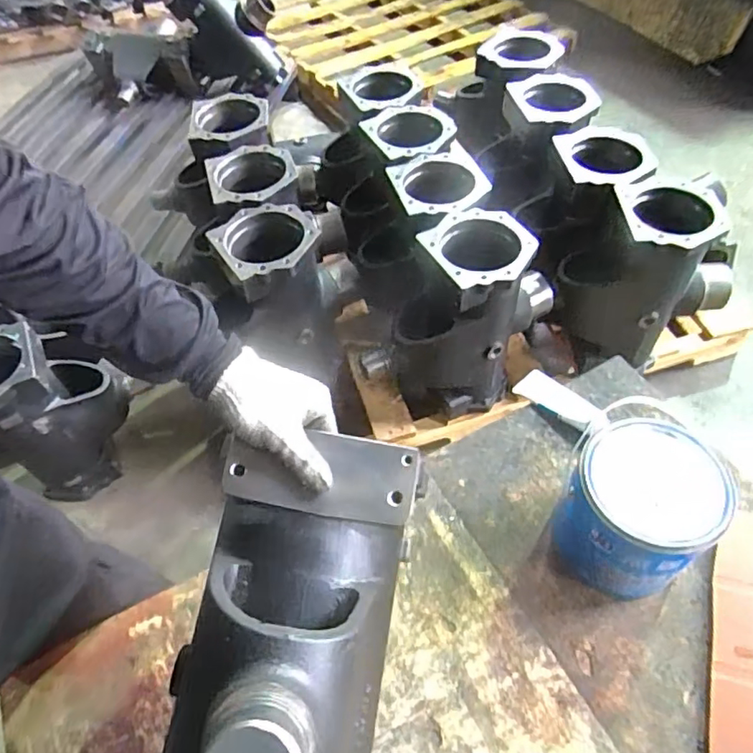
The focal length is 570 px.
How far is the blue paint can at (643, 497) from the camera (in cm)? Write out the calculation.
Edges: (553, 510), (736, 510)
Real span ≈ 21.5 cm
Span in the image = 736 − 553 = 183 px
Depth = focal length × real span / span in the image = 570 × 21.5 / 183 = 67.0 cm
